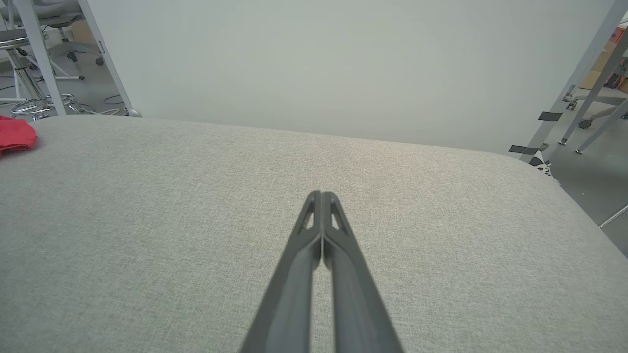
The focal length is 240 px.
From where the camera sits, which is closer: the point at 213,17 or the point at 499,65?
the point at 499,65

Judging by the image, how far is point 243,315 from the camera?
19.8 centimetres

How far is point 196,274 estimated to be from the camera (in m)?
0.222

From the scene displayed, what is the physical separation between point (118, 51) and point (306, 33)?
1.880 feet

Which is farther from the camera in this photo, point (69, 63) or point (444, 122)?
point (69, 63)

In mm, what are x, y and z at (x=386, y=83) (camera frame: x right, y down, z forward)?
(176, -220, 574)

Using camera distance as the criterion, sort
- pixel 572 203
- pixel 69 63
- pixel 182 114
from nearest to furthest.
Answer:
1. pixel 572 203
2. pixel 182 114
3. pixel 69 63

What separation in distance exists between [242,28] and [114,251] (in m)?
0.545

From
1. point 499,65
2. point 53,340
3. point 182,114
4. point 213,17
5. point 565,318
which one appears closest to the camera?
point 53,340

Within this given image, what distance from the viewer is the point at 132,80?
73.7cm

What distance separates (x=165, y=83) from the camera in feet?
2.345

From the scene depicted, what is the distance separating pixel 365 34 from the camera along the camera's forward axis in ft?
1.715

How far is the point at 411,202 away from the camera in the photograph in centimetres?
30.8

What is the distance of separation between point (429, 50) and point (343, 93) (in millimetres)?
209

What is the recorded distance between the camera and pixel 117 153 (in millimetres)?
373

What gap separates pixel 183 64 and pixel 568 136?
74.09 inches

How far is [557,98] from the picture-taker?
510 mm

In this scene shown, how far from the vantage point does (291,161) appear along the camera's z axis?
0.371m

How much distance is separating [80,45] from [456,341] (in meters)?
3.309

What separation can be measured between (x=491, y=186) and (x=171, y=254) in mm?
425

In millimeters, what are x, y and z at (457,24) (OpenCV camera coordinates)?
(290, -305, 474)

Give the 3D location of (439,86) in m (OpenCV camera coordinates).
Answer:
(0.293, -0.206, 0.552)

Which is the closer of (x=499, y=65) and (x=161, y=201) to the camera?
(x=161, y=201)
